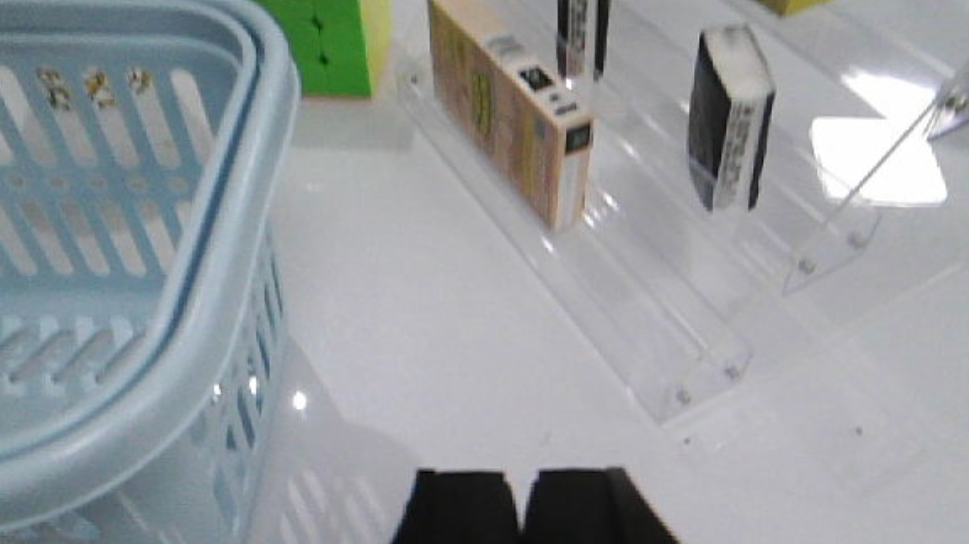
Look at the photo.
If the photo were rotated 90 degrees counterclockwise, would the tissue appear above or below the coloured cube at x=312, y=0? above
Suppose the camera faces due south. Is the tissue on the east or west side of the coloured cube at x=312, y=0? west
